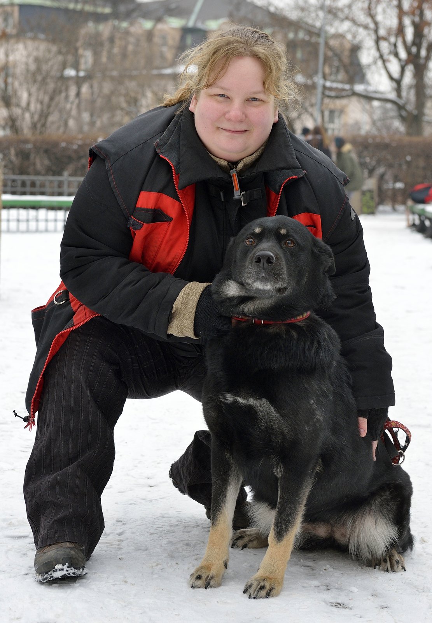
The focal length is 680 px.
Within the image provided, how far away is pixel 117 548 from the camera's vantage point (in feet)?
7.61

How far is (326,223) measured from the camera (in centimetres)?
251

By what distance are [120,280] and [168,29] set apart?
3220 centimetres

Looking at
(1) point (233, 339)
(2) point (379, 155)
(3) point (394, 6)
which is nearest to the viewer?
(1) point (233, 339)

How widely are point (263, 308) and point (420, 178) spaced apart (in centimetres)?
1765

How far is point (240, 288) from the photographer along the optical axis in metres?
2.29

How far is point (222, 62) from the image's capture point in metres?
2.33

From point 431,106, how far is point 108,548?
103 feet

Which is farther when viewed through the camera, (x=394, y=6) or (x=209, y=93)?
(x=394, y=6)

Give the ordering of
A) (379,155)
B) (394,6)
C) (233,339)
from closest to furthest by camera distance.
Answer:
(233,339)
(379,155)
(394,6)

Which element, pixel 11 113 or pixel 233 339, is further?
pixel 11 113

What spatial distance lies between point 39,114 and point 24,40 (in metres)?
2.74

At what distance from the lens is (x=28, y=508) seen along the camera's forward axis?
7.13 ft

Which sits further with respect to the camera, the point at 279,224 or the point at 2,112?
the point at 2,112

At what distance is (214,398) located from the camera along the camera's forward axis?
212cm

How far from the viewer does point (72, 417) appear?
2.21 m

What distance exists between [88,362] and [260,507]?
0.79 m

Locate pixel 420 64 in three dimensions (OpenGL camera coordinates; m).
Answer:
(7.18, 8.69, -23.77)

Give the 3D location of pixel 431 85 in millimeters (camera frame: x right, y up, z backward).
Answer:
(7805, 8178, -24438)

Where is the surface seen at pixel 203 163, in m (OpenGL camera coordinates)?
(-0.04, 0.51, -2.35)

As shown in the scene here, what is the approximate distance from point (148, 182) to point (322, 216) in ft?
2.15

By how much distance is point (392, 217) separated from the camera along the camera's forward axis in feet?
58.2

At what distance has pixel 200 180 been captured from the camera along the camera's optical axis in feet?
7.61
